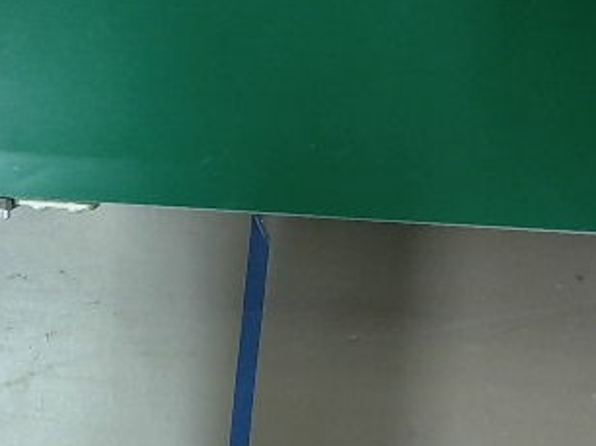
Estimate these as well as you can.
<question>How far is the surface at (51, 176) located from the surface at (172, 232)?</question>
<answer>approximately 9.1 cm</answer>
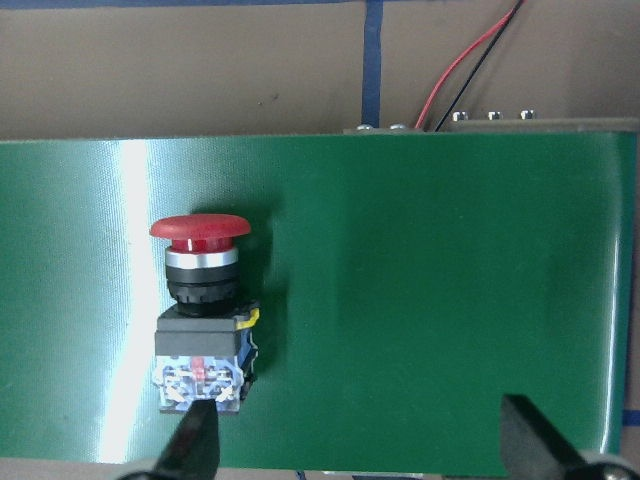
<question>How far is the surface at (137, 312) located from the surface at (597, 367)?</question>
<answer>approximately 20.6 cm</answer>
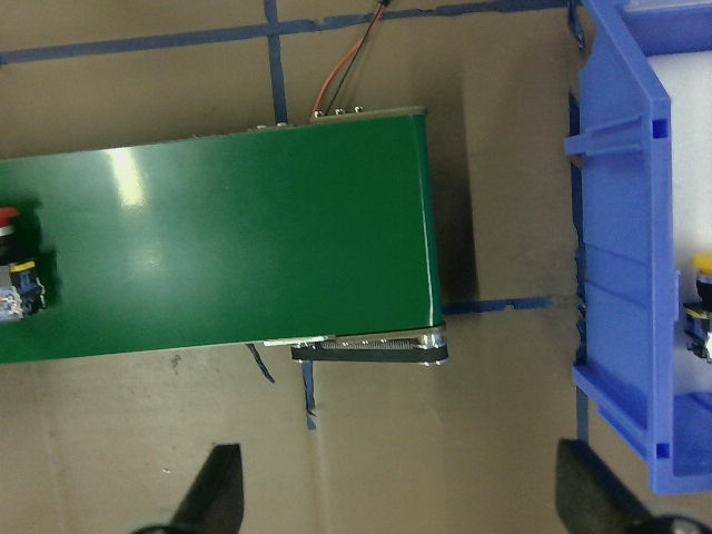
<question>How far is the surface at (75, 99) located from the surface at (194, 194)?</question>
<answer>approximately 15.9 cm</answer>
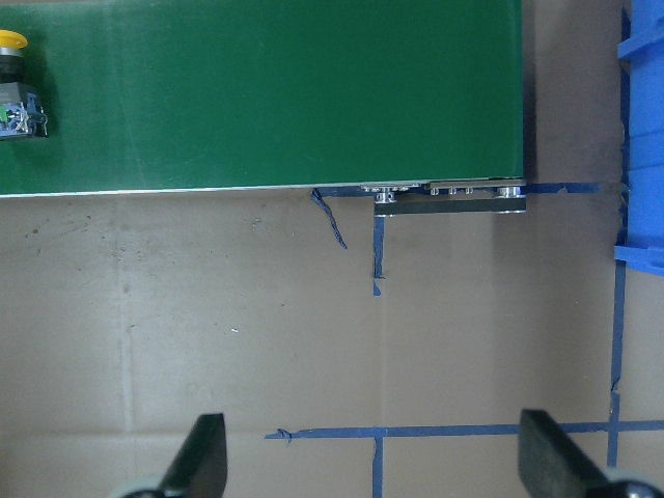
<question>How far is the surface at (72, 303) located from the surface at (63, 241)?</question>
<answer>approximately 6.1 cm</answer>
